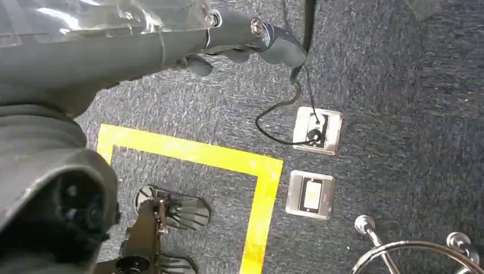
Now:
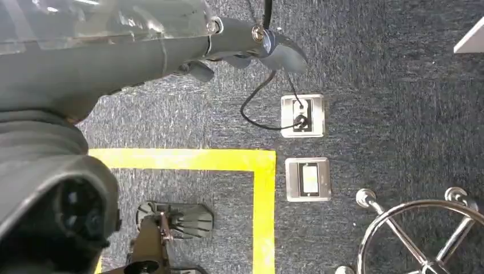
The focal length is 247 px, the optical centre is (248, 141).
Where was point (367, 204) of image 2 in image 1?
[365, 231]
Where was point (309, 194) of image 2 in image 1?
[308, 210]
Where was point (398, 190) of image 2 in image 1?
[399, 223]
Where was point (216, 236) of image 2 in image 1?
[210, 231]
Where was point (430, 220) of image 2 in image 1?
[426, 259]
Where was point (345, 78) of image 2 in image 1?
[369, 100]
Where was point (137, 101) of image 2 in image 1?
[155, 85]
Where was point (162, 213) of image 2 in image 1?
[161, 201]
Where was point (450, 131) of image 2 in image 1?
[467, 174]
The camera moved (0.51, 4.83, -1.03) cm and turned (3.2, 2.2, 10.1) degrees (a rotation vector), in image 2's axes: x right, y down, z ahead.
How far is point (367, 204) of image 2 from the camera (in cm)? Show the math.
In image 1: (365, 231)
Lens distortion: small
With the camera's turn undone = (365, 231) rotated by (-3.2, -2.2, -10.1) degrees = (371, 224)
Disparity in y = 224 - 204 = 20 px
Pixels from centre = 224 - 141 = 83 px
Depth = (focal length * move down - pixels from centre * move ahead) / disparity = (247 * 4.83 - 83 * (-1.03)) / 20 = (1193.01 - (-85.49)) / 20 = 1278.5 / 20 = 63.9 cm
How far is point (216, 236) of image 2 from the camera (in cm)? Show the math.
In image 1: (210, 231)
Lens distortion: small
With the camera's turn undone = (210, 231) rotated by (-3.2, -2.2, -10.1) degrees = (217, 254)
Disparity in y = 254 - 236 = 18 px
Pixels from centre = 254 - 141 = 113 px
Depth = (focal length * move down - pixels from centre * move ahead) / disparity = (247 * 4.83 - 113 * (-1.03)) / 18 = (1193.01 - (-116.39)) / 18 = 1309.4 / 18 = 72.7 cm
